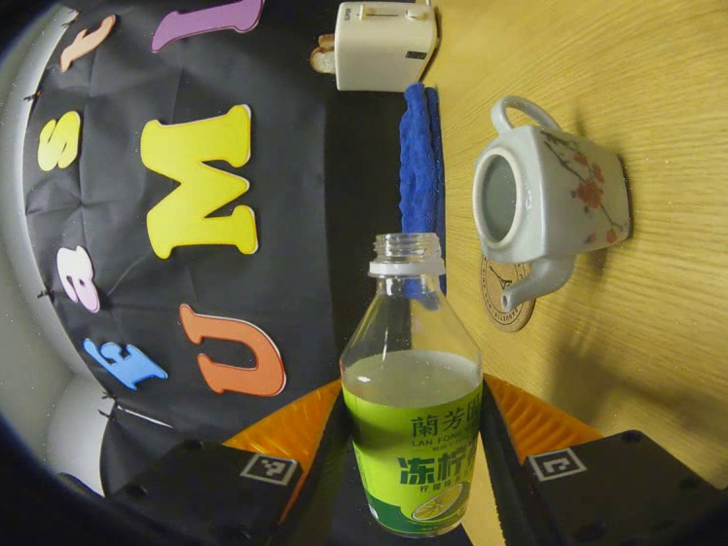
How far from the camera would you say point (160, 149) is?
523 mm
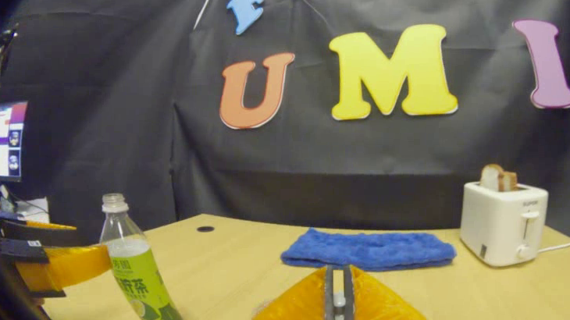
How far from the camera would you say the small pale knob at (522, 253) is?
253 mm
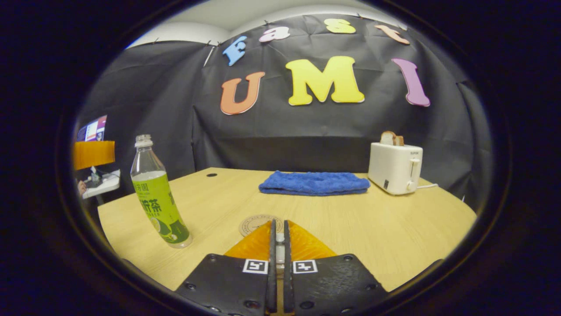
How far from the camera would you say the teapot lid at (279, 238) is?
105 mm
